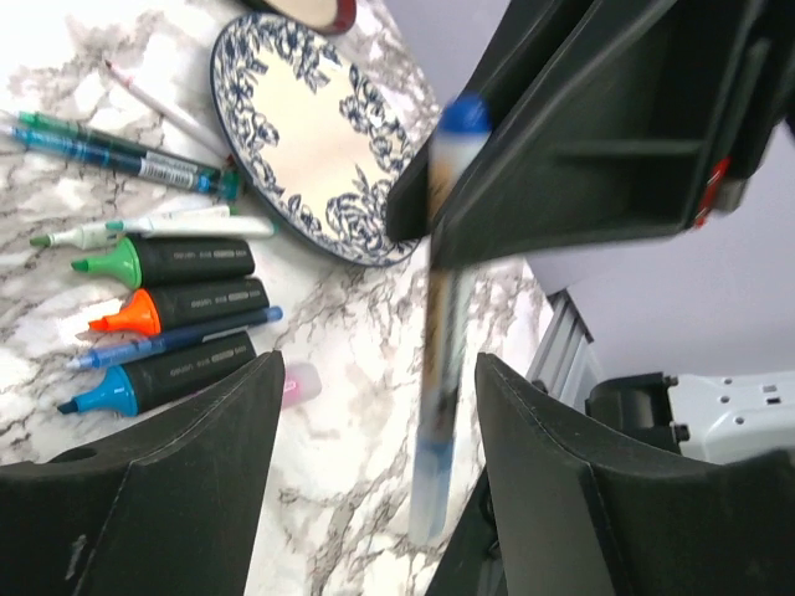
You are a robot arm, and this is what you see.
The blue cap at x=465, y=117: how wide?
1.1 centimeters

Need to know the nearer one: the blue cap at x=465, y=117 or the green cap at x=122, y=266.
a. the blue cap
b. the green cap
a.

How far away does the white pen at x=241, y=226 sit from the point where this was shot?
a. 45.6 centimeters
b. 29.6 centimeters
b.

